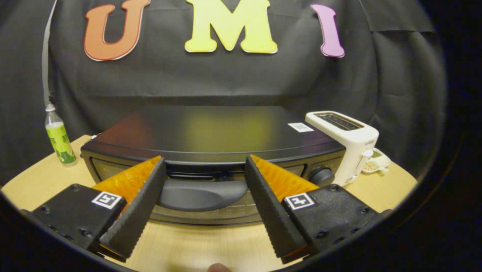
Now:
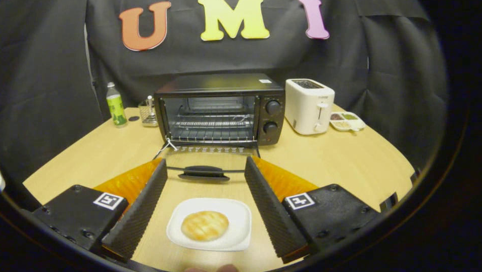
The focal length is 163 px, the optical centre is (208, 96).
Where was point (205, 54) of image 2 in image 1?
[189, 71]
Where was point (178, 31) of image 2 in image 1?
[155, 36]
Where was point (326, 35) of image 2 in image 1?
[341, 52]
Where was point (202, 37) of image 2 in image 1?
[187, 47]
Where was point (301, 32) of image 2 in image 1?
[315, 47]
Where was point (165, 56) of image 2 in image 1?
[135, 72]
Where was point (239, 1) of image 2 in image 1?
[240, 3]
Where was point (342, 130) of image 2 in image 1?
[370, 173]
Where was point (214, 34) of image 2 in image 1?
[204, 44]
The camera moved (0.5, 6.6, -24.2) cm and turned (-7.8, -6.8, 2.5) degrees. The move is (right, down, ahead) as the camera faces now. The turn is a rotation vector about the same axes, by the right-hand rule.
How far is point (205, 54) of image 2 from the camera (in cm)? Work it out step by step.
Match in image 1: (189, 71)
Lens distortion: too large to triangulate
Depth by eye ≈ 78.1 cm
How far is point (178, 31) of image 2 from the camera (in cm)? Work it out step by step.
Match in image 1: (155, 36)
Lens distortion: too large to triangulate
Depth by eye ≈ 75.9 cm
